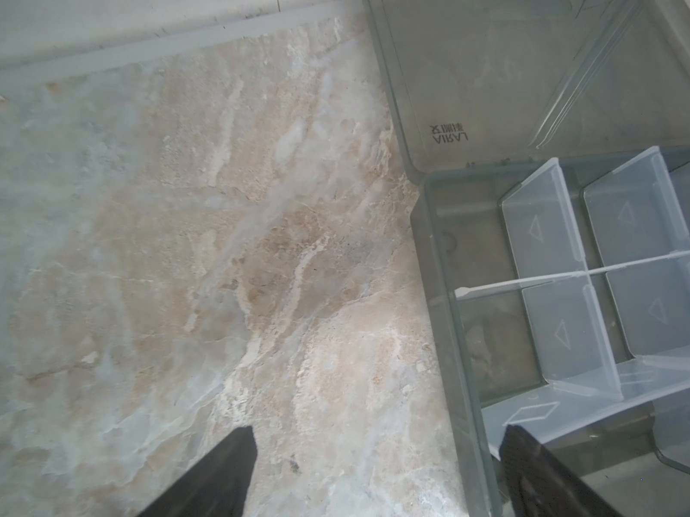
The gap from the gripper tips to the lid at (x=515, y=79) is around 0.28 metres.
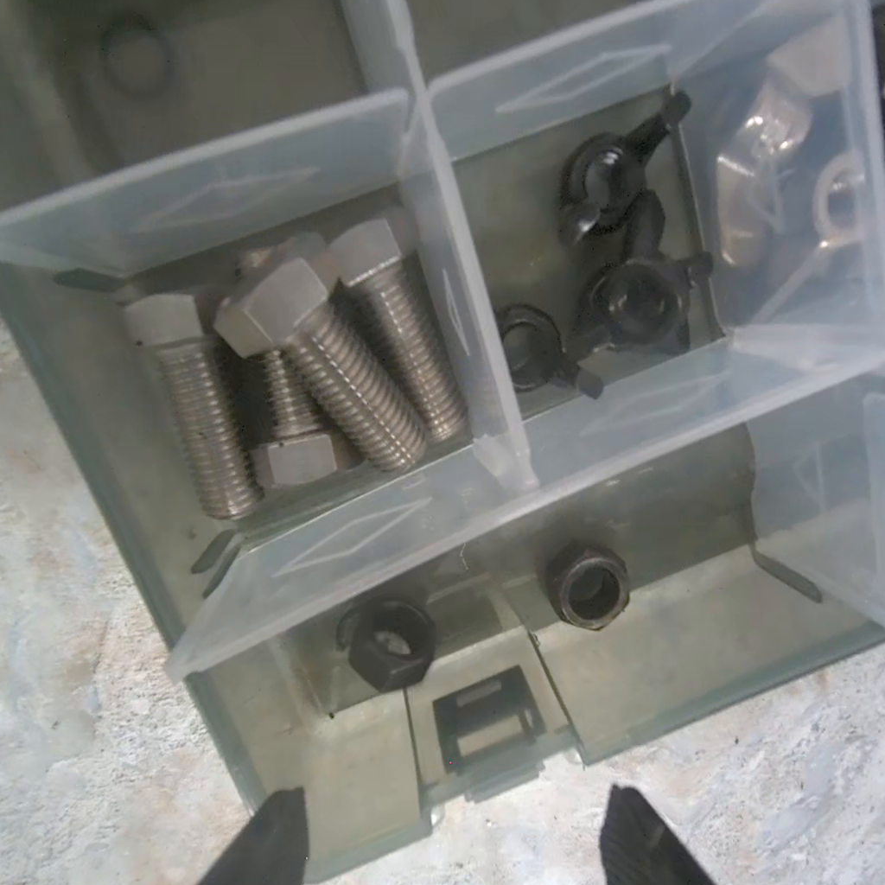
The gap from the gripper tips to the small round black nut at (x=584, y=569) is around 0.08 metres.
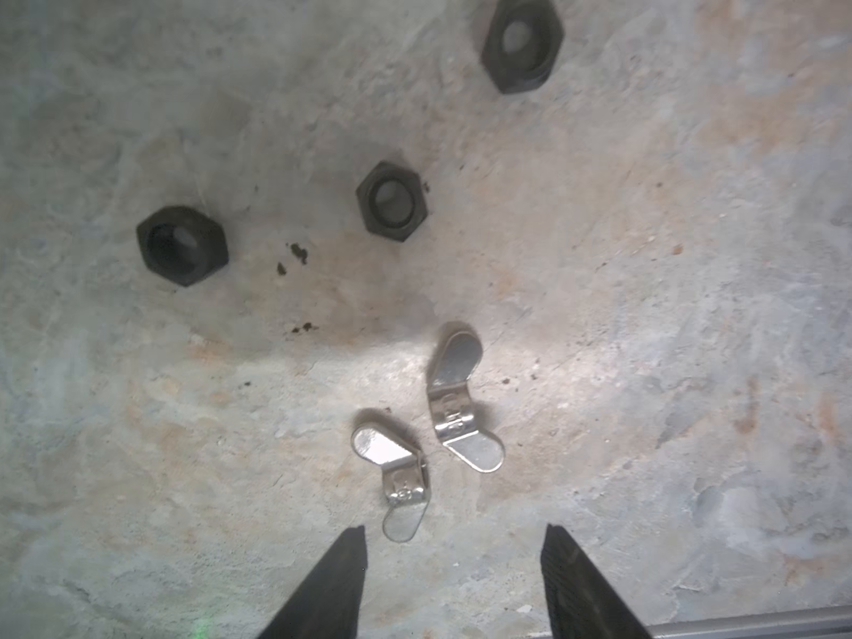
The gap from the gripper tips to the black hex nut at (x=182, y=245) is around 0.12 metres.
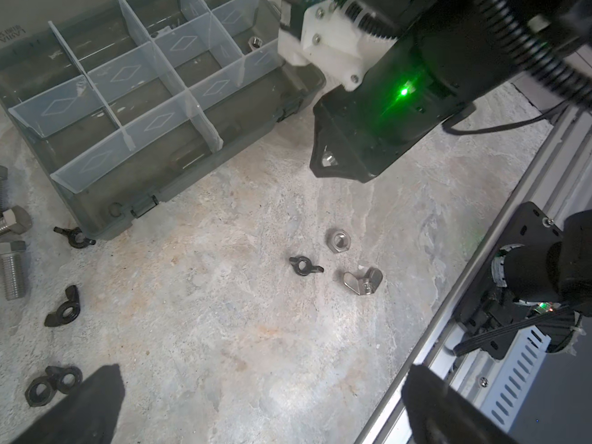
The gap from the gripper tips to the screw at (x=15, y=220) is around 0.30 metres.
